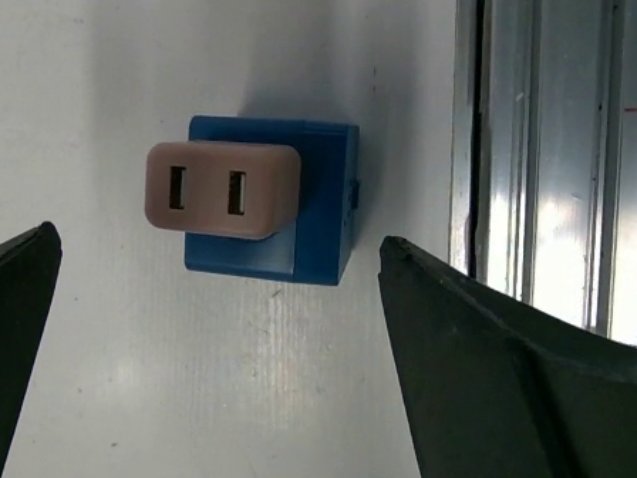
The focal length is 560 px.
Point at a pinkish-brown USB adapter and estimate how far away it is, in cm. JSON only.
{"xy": [206, 188], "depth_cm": 15.8}
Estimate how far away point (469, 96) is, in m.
0.235
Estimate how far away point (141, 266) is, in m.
0.283
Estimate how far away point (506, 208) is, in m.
0.233
